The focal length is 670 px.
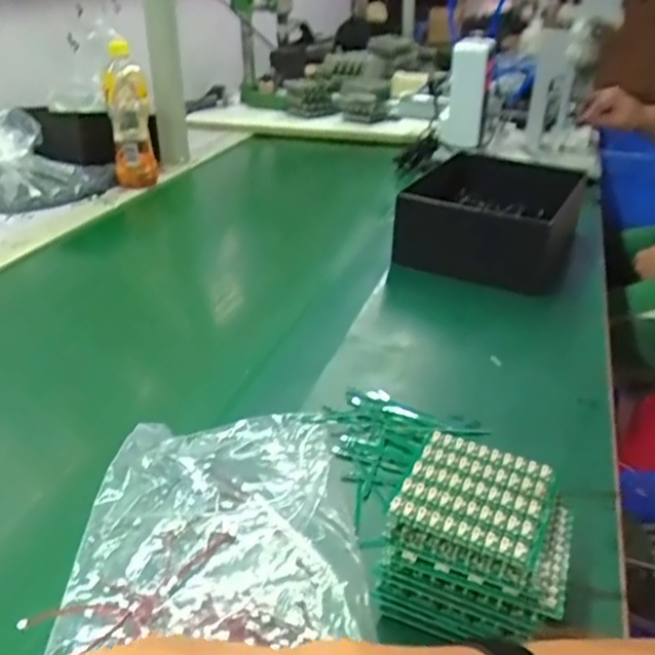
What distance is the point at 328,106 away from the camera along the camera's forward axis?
1.46 m

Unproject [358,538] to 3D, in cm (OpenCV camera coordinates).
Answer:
(2.0, 13.4, 42.7)

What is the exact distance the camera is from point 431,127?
1.22m

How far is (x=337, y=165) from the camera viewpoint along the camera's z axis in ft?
4.89

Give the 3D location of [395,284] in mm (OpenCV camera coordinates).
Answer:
(78, -49, 767)

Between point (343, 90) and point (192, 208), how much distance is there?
1.403ft

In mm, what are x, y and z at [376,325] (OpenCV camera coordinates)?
(50, -2, 692)

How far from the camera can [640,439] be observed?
59.77 inches

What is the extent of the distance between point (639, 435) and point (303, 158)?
3.216ft

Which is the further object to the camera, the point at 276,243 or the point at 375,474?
the point at 276,243

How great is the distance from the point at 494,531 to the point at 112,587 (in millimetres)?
221

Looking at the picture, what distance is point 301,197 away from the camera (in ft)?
5.23

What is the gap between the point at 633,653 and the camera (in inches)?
12.25

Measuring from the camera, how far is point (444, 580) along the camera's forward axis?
35.3 centimetres

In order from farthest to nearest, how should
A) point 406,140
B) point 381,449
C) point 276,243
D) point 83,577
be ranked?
point 276,243 > point 406,140 > point 381,449 > point 83,577

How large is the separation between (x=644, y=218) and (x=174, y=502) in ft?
6.93

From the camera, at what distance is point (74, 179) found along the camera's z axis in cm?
105.9

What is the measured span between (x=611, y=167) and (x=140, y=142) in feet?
3.78

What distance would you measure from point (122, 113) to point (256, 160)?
0.54m

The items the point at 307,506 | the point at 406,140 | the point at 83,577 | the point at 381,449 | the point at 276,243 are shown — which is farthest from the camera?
the point at 276,243

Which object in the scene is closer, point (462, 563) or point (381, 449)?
point (462, 563)

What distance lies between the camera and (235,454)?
1.565ft
